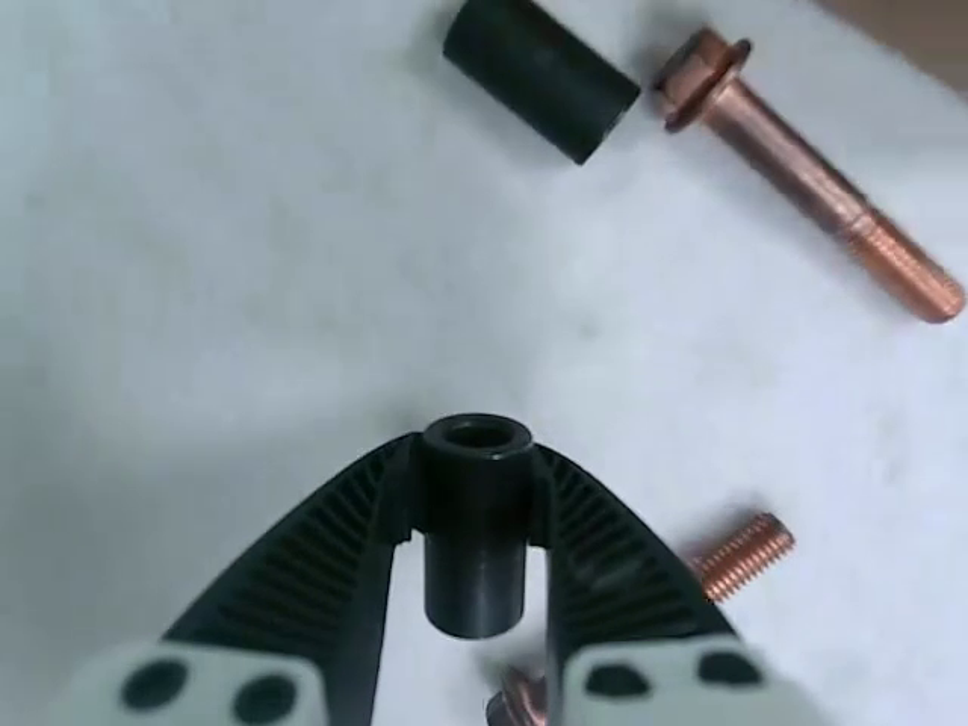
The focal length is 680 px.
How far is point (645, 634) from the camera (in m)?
0.085
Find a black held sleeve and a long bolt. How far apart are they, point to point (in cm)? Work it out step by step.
Black held sleeve: pixel (477, 530), depth ≈ 12.2 cm
Long bolt: pixel (817, 182), depth ≈ 12.8 cm
Gap across the image ≈ 9.0 cm
Depth gap = 12.8 - 12.2 = 0.6 cm
Straight-line distance = sqrt(gap across the image^2 + depth gap^2) = sqrt(9.0^2 + 0.6^2) = 9.0 cm
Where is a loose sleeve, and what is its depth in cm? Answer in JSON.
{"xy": [540, 77], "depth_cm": 12.3}
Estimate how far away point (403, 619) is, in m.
0.153
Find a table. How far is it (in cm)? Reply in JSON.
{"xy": [229, 227], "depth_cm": 14.2}
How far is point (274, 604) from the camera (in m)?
0.090
